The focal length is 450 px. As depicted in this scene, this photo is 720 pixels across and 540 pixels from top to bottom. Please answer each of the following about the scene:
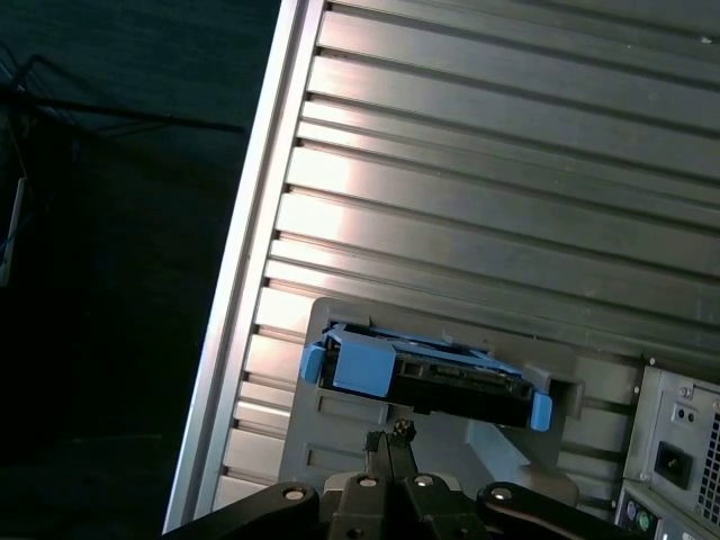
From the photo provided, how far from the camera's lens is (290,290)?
14.45 inches

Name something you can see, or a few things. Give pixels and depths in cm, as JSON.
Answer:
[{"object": "disk", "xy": [428, 377], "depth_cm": 21.0}]

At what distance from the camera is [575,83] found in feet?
1.19

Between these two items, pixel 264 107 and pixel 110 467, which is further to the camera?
pixel 110 467

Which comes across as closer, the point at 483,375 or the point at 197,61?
the point at 483,375

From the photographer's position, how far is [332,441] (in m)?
0.35

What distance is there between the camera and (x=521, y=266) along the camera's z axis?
1.186 feet

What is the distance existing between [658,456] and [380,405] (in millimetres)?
213

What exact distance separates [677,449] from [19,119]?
4.805 ft

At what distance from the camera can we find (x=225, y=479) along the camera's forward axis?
1.181 feet

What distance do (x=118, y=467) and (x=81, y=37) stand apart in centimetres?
112.2

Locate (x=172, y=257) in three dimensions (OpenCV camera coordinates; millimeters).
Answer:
(-478, -46, 1133)

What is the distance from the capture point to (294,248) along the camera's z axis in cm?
36.6

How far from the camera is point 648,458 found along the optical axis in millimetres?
340

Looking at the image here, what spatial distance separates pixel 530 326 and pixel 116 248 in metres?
1.10

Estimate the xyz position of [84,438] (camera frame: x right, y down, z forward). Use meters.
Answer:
(-0.706, 0.419, 1.130)

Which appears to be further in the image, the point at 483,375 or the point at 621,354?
the point at 621,354

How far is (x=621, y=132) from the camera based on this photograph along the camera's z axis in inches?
14.28
